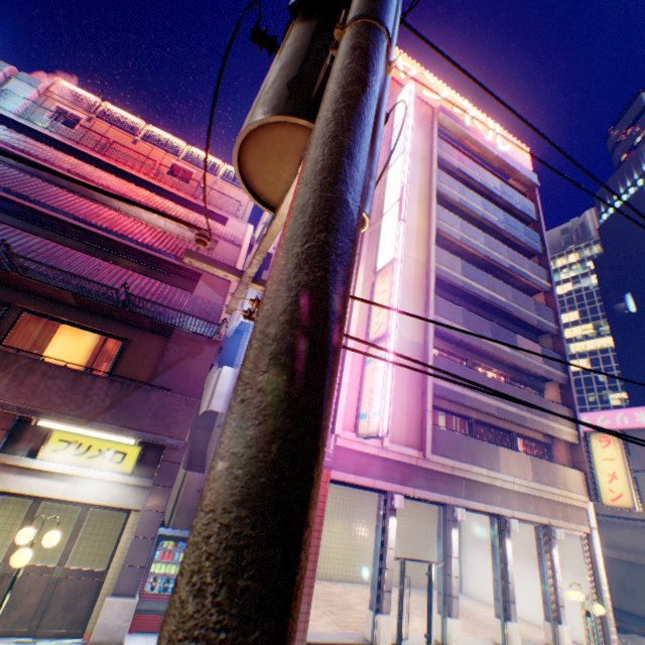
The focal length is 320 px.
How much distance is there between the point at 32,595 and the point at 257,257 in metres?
9.89

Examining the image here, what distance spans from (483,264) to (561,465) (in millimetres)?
11802

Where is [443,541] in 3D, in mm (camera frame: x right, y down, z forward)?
(4525, 8167, 12016)

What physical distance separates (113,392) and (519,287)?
930 inches

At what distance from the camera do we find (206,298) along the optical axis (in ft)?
36.3

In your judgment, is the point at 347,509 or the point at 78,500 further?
the point at 347,509

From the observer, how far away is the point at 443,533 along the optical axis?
12.1 meters

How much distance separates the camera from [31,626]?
6891 mm

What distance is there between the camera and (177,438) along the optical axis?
8320mm

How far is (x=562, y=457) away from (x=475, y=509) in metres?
8.08

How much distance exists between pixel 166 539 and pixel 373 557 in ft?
44.2

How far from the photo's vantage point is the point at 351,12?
1.34 metres

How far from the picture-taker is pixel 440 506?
1277 centimetres

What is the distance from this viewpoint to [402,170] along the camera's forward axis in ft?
51.3

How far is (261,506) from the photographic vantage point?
0.49 metres

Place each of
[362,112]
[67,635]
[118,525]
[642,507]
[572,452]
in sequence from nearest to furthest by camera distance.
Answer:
[362,112] < [67,635] < [118,525] < [572,452] < [642,507]

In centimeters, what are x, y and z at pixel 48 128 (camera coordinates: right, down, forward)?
(-1350, -957, 1591)

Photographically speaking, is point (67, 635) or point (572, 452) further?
point (572, 452)

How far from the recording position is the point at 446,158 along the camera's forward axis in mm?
21125

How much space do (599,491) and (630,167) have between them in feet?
226

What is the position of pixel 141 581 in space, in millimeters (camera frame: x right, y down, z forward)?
(-4356, 6225, 7766)

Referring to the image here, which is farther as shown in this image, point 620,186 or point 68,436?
point 620,186

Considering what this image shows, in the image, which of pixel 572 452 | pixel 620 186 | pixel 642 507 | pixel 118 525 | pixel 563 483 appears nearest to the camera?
pixel 118 525
